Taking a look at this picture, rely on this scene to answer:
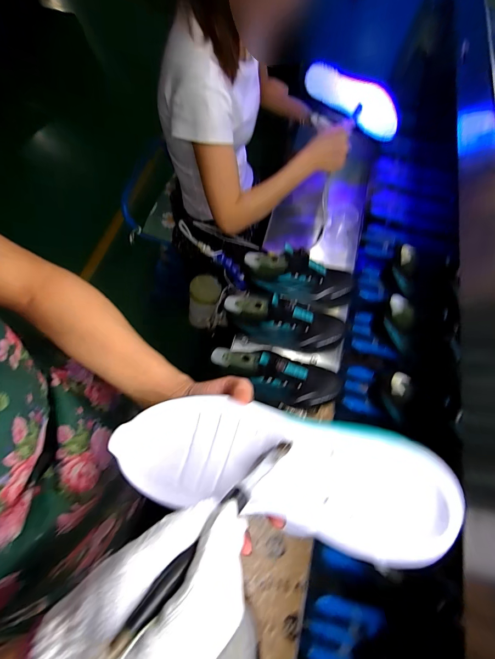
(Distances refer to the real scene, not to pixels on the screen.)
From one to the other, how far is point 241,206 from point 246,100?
20.6cm

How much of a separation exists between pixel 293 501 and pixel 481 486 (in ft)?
1.400

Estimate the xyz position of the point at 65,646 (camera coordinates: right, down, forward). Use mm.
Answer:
(-112, 195, 190)

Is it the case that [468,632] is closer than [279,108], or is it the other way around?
[468,632]

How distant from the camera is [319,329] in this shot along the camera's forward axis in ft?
2.104

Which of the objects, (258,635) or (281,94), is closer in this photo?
(258,635)

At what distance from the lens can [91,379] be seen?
0.399 meters

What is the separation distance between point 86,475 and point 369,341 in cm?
61.1

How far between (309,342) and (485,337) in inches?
12.51

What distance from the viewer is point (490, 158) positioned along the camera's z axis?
2.090 feet

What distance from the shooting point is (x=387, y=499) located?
0.232 metres

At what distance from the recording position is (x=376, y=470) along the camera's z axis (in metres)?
0.240

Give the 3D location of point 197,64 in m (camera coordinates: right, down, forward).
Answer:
(-0.085, -0.454, 0.531)

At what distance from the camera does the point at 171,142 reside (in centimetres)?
72.1

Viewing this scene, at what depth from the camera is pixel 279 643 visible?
1.571 feet

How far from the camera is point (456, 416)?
0.525m

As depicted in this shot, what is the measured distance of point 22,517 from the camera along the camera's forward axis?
0.775 ft

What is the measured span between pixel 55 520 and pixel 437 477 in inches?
12.99

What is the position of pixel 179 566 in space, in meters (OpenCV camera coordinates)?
(-0.043, 0.148, 0.193)

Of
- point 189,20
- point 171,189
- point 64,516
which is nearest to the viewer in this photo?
point 64,516

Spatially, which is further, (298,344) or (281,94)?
(281,94)

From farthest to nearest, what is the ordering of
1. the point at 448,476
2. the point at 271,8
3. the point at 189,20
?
the point at 271,8 > the point at 189,20 > the point at 448,476

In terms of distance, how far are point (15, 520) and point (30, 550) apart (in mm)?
77
